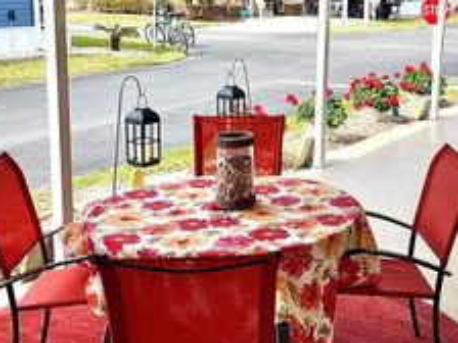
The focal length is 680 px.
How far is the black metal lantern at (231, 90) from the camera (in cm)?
414.5
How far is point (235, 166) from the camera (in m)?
2.611
